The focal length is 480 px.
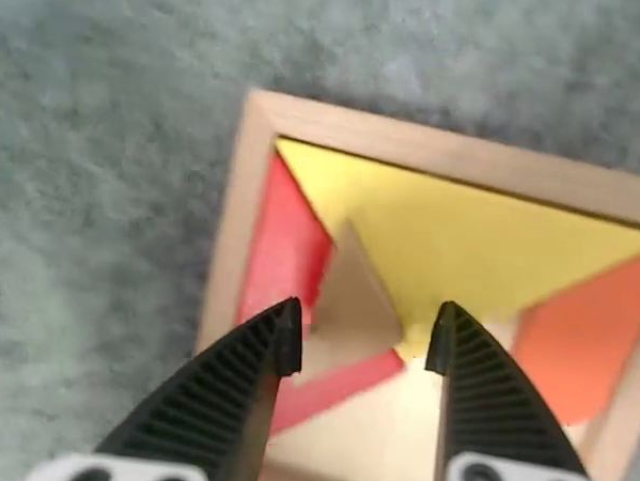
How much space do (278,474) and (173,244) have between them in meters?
0.08

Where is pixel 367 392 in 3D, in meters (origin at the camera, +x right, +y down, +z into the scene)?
(0.014, 0.045, 0.143)

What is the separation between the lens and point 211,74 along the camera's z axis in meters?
0.14

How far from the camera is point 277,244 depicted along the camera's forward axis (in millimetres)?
135

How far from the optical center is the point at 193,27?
13.3 centimetres

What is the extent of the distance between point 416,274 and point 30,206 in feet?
0.40

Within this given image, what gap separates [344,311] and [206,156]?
0.06 meters

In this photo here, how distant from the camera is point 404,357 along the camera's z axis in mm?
134

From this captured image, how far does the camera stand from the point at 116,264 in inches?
6.00

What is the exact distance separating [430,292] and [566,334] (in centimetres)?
3.6

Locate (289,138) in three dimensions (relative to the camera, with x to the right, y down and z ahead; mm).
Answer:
(-8, -27, 129)

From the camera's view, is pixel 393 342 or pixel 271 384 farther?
pixel 393 342

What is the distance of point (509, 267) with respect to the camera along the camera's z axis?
0.400 feet

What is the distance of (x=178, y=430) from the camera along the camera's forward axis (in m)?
0.08

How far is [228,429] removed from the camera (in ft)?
0.28

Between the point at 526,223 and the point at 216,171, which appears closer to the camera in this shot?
the point at 526,223
